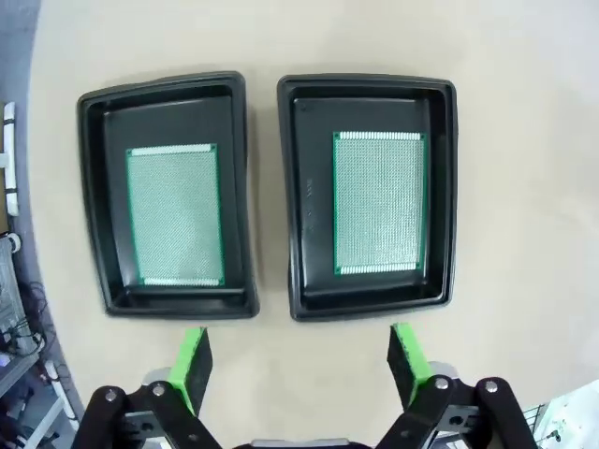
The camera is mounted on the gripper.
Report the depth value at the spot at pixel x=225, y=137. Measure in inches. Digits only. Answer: 10.1
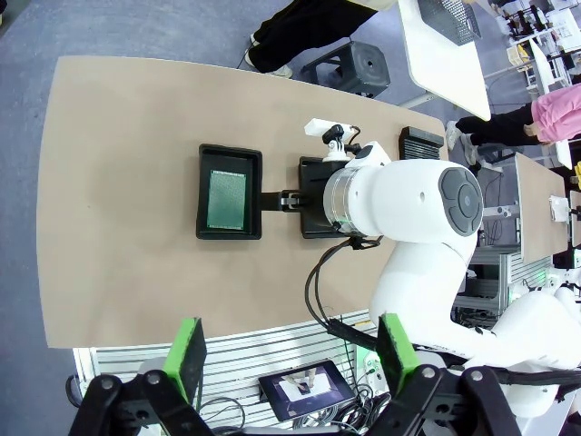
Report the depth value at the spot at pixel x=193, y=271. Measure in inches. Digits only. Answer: 25.2
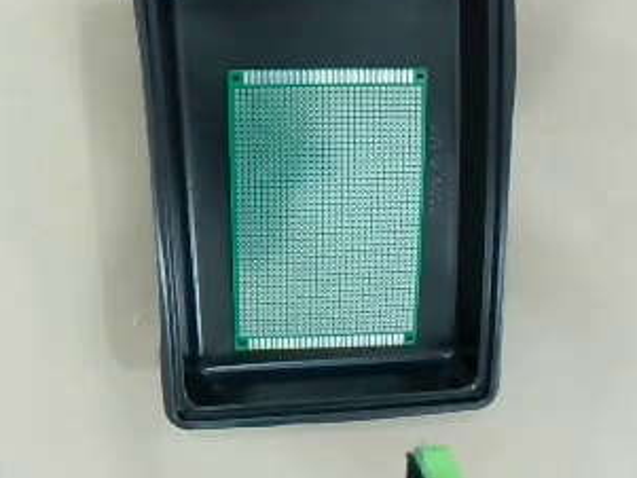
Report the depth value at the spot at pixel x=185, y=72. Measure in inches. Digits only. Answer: 11.4
